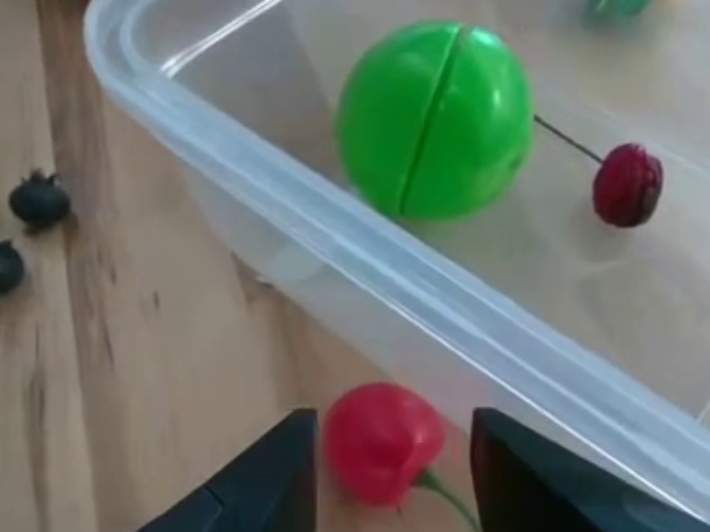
Please say which is closer to the gripper's fingertips: the small red berry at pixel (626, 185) or the red cherry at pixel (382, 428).
red cherry

If I jog the gripper right, will it be heading away from the green fruit at pixel (436, 107)?
nope

On screen, must the green fruit at pixel (436, 107) move down or up to reach the red cherry?
down

Along the gripper's pointing axis, does a displacement of 30 millimeters bring the fingertips beyond the plane level with the green fruit at pixel (436, 107)?
nope

